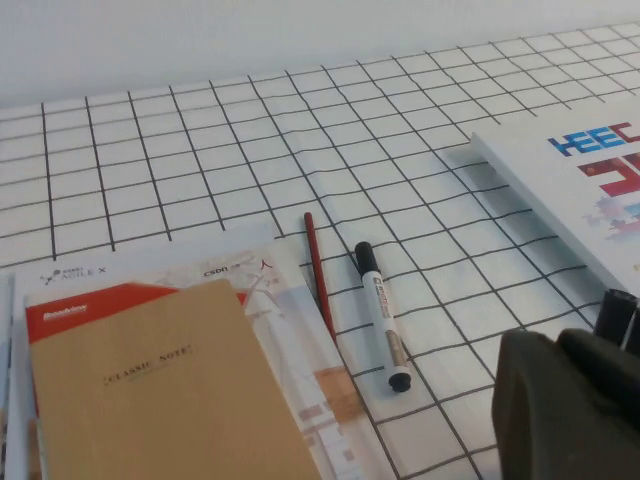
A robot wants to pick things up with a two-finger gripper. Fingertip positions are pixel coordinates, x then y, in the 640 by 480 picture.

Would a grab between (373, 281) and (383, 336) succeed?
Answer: No

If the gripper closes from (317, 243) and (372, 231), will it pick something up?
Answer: No

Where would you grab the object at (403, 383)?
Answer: [[356, 313], [401, 309]]

